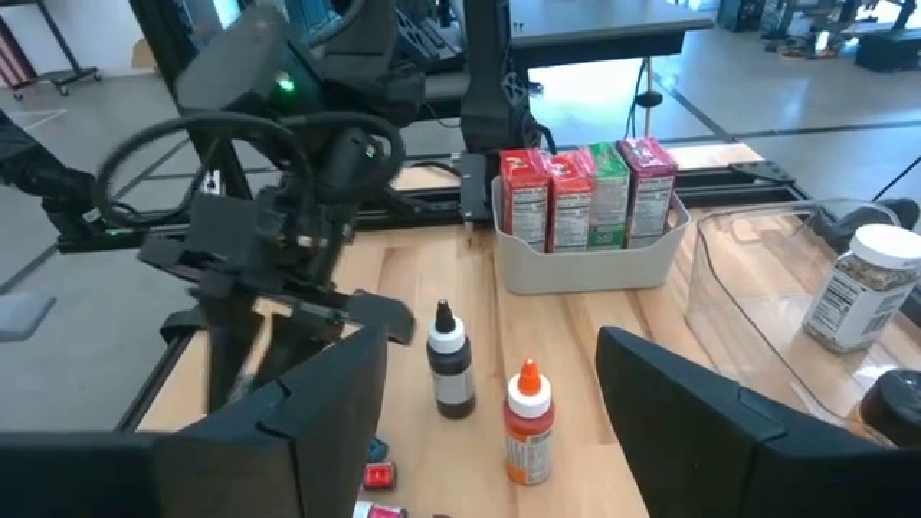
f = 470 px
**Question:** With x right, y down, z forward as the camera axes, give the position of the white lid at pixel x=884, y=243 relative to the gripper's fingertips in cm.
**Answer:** (31.9, -3.2, 24.7)

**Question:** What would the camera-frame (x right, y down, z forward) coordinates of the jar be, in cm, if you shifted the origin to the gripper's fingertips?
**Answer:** (31.1, -1.0, 24.7)

